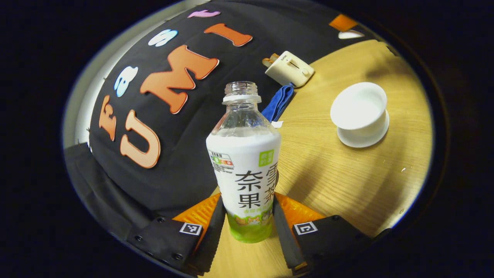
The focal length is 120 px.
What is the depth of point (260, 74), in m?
0.540
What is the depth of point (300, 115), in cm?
32.4
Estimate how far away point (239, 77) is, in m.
0.520
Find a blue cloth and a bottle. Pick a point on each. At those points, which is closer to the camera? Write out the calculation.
Blue cloth: at (273, 110), depth ≈ 46.7 cm
Bottle: at (244, 138), depth ≈ 7.6 cm
Compare the depths: 7.6 < 46.7
Closer to the camera: bottle
